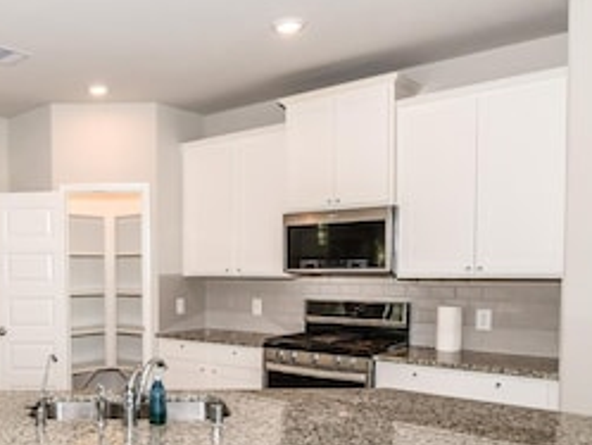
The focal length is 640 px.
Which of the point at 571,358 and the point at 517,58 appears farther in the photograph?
the point at 517,58

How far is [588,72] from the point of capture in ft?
10.9

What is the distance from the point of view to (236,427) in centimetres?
206

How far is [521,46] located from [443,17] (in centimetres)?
81

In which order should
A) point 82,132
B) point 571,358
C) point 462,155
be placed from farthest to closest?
point 82,132
point 462,155
point 571,358

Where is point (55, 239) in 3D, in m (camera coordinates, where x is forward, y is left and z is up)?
(4.44, 1.77, -0.11)

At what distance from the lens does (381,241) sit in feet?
13.5

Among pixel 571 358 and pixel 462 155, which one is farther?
pixel 462 155

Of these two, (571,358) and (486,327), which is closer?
(571,358)

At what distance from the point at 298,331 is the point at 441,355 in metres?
1.26

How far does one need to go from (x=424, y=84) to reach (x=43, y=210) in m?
2.68

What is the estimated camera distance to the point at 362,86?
4203 mm

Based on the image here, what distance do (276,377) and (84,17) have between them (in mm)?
2463

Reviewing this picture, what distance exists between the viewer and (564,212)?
11.3 ft

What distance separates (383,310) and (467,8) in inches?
74.6

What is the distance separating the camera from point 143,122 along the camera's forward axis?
15.8 ft

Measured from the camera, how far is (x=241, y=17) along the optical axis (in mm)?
3259

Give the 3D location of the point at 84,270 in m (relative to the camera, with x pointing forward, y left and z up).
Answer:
(4.98, 1.74, -0.39)

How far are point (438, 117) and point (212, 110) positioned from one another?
1.86 metres

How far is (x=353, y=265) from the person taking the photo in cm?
418

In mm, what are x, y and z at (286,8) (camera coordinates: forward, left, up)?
(3199, 90, 977)

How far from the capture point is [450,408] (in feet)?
8.24

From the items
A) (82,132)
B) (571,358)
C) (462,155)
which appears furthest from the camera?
(82,132)
